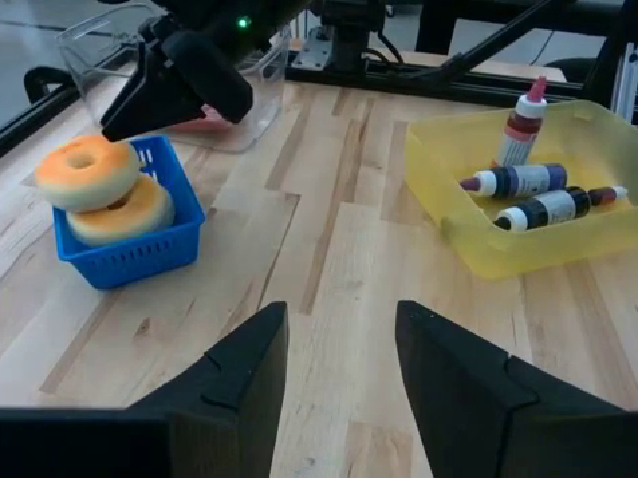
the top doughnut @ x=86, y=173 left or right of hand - left
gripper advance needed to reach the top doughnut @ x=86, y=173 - 0.244 meters
